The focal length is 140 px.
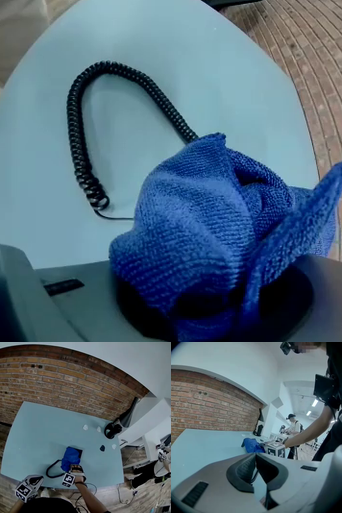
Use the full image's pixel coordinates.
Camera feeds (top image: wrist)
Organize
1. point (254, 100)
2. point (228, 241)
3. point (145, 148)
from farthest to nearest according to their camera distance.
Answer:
point (254, 100), point (145, 148), point (228, 241)

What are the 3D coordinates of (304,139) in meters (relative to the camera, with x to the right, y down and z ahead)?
(0.455, -0.111, 0.359)

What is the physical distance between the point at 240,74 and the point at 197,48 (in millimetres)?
112

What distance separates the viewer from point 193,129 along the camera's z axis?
0.17 metres

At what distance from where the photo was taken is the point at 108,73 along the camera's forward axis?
5.51 inches

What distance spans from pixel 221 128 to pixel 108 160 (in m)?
0.15

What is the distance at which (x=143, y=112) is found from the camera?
5.96 inches

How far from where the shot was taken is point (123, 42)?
154mm

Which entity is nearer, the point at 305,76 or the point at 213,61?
the point at 213,61

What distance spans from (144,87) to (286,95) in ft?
1.69

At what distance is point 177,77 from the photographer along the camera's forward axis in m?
0.18

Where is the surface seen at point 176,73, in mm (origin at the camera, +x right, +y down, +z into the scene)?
(0, -130, 177)

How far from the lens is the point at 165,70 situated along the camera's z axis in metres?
0.17

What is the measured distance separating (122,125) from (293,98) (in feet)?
2.10

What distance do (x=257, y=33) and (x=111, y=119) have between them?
1.28 meters

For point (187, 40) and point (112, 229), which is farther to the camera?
point (187, 40)

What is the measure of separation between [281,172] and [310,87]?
0.57 metres

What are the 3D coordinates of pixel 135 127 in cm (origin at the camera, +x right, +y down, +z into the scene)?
(-3.6, -4.3, 14.6)

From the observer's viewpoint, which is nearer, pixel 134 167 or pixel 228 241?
pixel 228 241

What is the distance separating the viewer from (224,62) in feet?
0.76

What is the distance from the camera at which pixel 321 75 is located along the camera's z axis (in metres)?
0.34

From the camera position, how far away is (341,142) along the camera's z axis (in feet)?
0.95

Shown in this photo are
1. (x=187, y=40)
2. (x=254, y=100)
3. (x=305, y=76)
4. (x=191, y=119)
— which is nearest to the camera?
(x=191, y=119)
